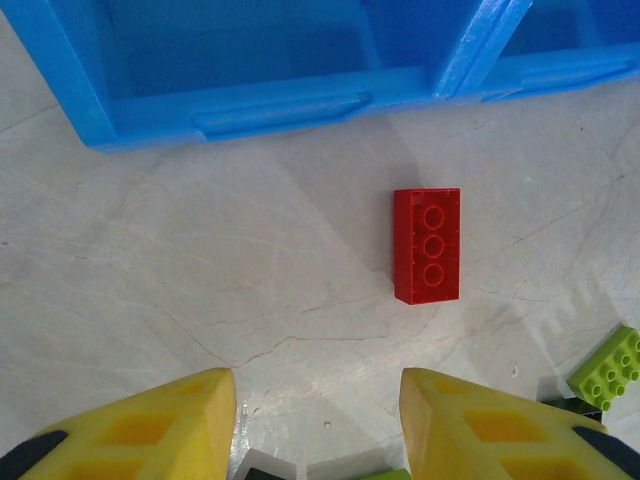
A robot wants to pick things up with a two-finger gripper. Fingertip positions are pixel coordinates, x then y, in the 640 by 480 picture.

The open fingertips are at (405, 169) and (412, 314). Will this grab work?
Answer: Yes

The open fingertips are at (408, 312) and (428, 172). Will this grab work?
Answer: Yes

